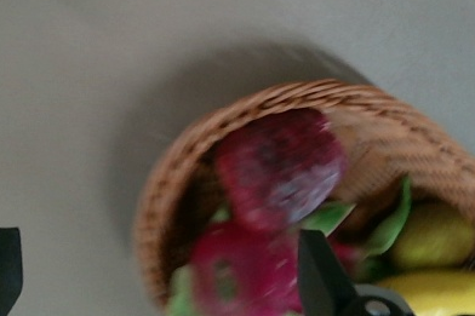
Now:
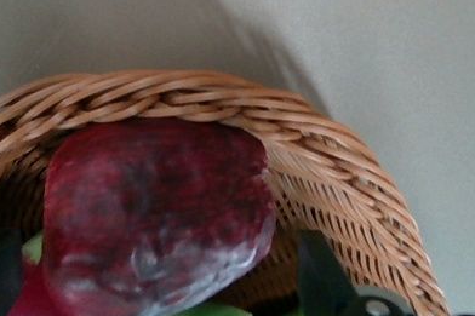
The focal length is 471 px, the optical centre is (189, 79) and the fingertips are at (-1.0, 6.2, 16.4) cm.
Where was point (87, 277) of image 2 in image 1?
[256, 205]
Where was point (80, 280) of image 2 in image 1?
[253, 208]
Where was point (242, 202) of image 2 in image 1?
[319, 143]
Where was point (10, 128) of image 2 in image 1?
[189, 150]
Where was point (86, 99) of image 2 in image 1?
[224, 122]
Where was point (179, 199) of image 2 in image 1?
[287, 151]
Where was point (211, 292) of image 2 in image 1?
[324, 196]
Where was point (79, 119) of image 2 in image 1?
[223, 132]
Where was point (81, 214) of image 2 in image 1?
[243, 176]
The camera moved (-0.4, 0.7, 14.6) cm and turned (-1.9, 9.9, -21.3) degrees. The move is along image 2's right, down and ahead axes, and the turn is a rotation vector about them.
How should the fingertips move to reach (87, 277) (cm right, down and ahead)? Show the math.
Match in image 1: (256, 205)
Lens distortion: small
With the camera's turn undone = (256, 205) rotated by (1.9, -9.9, 21.3) degrees = (129, 189)
Shift in y = 189 - 277 = -88 px
Pixels from centre = 189 - 79 = 110 px
Depth = (focal length * move down - pixels from centre * move ahead) / shift = (471 * 0.7 - 110 * 14.6) / (-88) = (329.7 - 1606) / (-88) = -1276.3 / (-88) = 14.5 cm
Right of the camera = (x - centre x) * depth / focal length = (87 - 189) * 14.5 / 471 = -3.1 cm
Down from the camera = (y - centre y) * depth / focal length = (277 - 79) * 14.5 / 471 = 6.1 cm
From the fingertips = (right, down, depth) - fingertips = (-3.1, 6.1, 14.5) - (-1.0, 6.2, 16.4) = (-2.1, -0.1, -1.9) cm
Is that point where the fingertips would close? maybe
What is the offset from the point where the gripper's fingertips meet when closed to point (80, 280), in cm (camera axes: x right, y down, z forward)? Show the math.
Match in image 1: (253, 208)
Lens distortion: small
With the camera's turn undone = (253, 208) rotated by (1.9, -9.9, 21.3) degrees = (125, 191)
Shift in y = 191 - 280 = -89 px
Pixels from centre = 191 - 79 = 112 px
Depth = (focal length * move down - pixels from centre * move ahead) / shift = (471 * 0.7 - 112 * 14.6) / (-89) = (329.7 - 1635.2) / (-89) = -1305.5 / (-89) = 14.7 cm
Right of the camera = (x - centre x) * depth / focal length = (80 - 189) * 14.7 / 471 = -3.4 cm
Down from the camera = (y - centre y) * depth / focal length = (280 - 79) * 14.7 / 471 = 6.3 cm
From the fingertips = (right, down, depth) - fingertips = (-3.4, 6.3, 14.7) - (-1.0, 6.2, 16.4) = (-2.4, 0.1, -1.7) cm
Is that point where the fingertips would close? maybe
